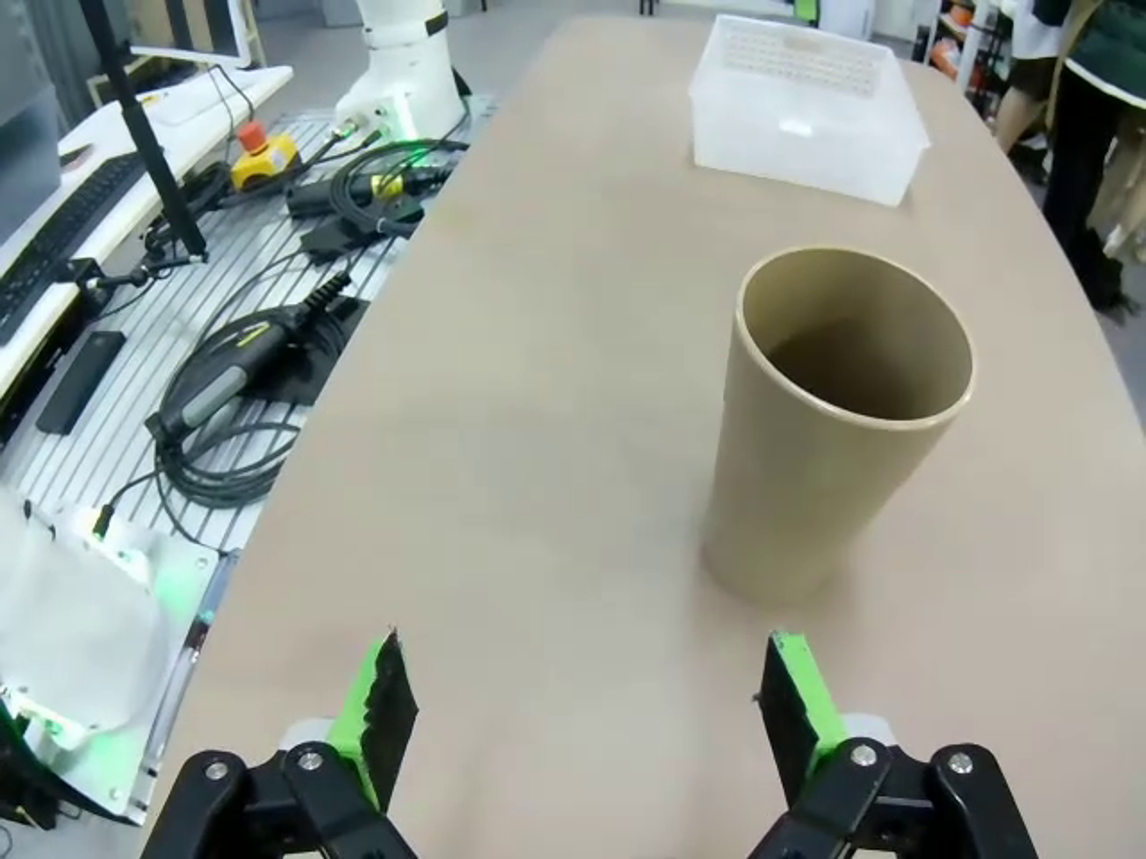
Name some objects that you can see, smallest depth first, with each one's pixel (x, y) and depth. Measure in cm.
beige cup: [844, 367], 25.9 cm
clear plastic container: [812, 108], 63.1 cm
black keyboard: [47, 262], 64.1 cm

